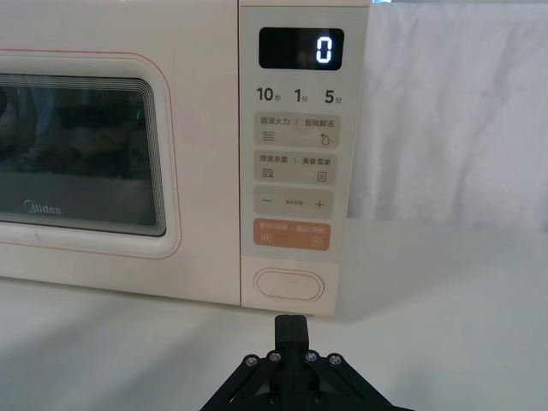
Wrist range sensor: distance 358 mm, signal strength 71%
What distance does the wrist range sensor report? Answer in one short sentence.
The wrist range sensor reports a distance of 358 mm.
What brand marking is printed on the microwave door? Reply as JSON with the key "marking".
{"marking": "Midea"}
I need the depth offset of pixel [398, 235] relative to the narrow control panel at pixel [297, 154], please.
225 millimeters
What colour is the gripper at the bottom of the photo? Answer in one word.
Black
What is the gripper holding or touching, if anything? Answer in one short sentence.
The gripper does not appear to be holding anything.
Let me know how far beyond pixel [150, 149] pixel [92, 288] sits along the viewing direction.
70 millimeters
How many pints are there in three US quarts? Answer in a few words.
Six US pints
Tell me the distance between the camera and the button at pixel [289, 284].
278 millimeters
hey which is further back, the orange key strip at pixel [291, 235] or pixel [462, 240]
pixel [462, 240]
